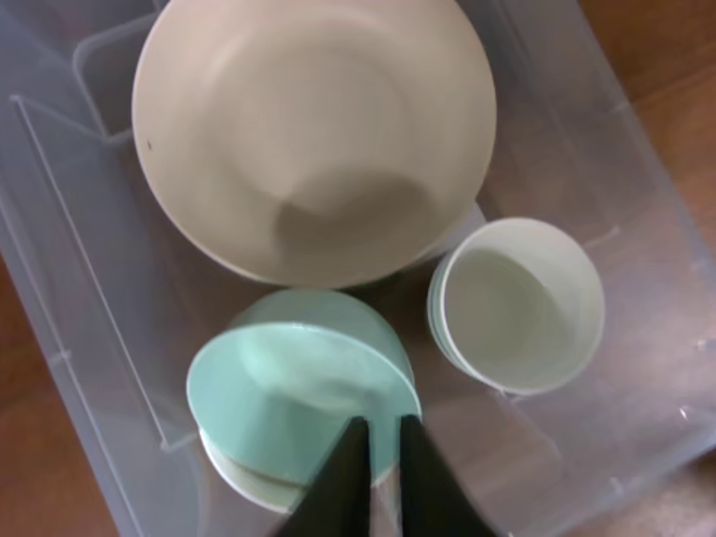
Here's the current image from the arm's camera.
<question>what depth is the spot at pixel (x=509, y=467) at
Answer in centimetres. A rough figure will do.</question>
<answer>around 33 cm</answer>
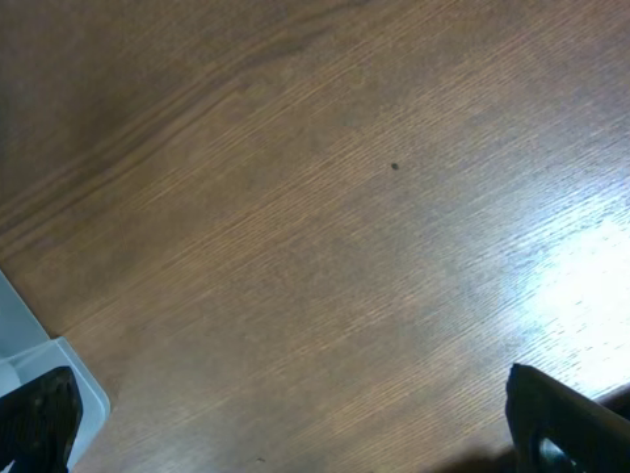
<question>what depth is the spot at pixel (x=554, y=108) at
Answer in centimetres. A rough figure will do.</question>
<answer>around 28 cm</answer>
